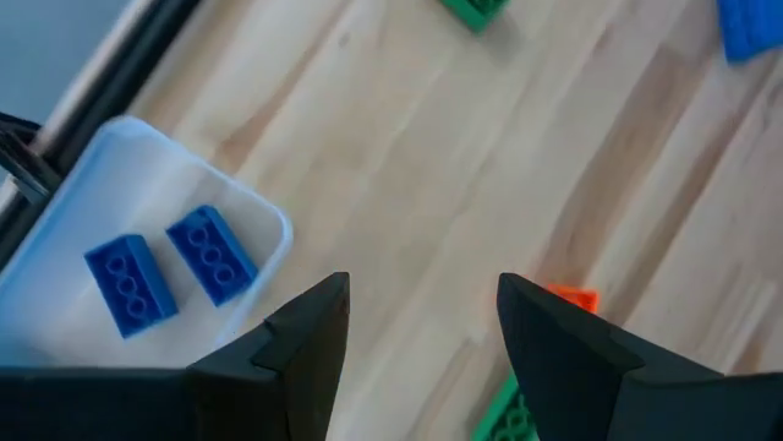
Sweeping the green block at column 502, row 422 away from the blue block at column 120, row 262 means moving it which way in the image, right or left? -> Right
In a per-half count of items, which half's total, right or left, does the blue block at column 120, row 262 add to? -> Left
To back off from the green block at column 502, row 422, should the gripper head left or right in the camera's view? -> Left
